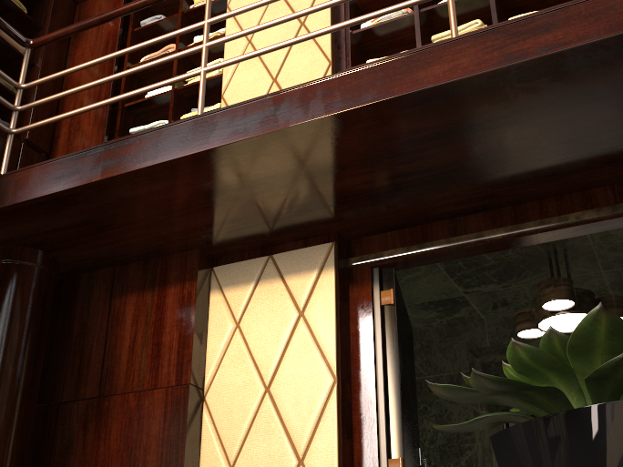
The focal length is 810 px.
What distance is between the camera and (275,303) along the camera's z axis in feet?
11.0

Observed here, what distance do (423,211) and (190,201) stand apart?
928 millimetres

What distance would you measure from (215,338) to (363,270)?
2.25 ft

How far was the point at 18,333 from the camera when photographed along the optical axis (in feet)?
11.0

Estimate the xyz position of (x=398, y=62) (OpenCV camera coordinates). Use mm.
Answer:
(282, -555, 2616)

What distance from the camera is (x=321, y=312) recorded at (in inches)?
127

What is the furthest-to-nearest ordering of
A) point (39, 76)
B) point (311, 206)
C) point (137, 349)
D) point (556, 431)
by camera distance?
point (39, 76)
point (137, 349)
point (311, 206)
point (556, 431)

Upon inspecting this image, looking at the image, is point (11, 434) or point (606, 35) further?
point (11, 434)

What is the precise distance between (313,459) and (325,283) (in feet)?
2.29

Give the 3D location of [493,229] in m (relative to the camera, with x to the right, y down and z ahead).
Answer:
(0.71, -0.01, 3.17)

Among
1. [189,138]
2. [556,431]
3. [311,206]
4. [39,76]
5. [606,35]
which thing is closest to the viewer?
[556,431]

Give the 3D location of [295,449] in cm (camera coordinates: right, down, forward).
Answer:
(-6, 81, 304)

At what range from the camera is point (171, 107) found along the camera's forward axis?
4299 mm

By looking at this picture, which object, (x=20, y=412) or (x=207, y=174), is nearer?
(x=207, y=174)

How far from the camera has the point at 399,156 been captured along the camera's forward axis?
287cm

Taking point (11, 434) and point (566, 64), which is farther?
point (11, 434)

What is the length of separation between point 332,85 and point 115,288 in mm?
1543

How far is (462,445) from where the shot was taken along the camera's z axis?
14.4 ft

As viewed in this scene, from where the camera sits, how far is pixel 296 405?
3.10 m

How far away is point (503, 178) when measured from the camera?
301cm

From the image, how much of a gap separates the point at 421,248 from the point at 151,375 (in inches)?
48.5

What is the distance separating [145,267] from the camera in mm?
3624

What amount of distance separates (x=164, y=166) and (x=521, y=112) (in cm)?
126
